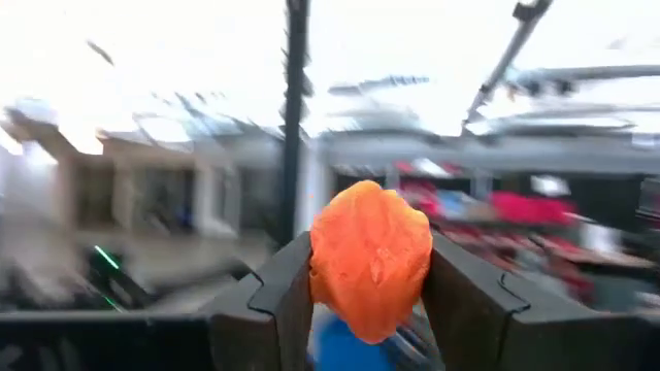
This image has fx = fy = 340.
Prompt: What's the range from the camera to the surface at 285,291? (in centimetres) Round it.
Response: Around 7 centimetres.

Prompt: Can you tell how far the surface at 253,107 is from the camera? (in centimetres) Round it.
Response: Looks like 420 centimetres.

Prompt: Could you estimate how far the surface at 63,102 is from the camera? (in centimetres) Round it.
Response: Approximately 372 centimetres.

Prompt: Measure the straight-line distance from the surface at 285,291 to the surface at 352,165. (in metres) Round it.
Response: approx 4.91 metres

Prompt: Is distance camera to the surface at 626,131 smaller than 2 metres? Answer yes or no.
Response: no

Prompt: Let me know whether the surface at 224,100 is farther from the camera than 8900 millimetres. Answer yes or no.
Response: no

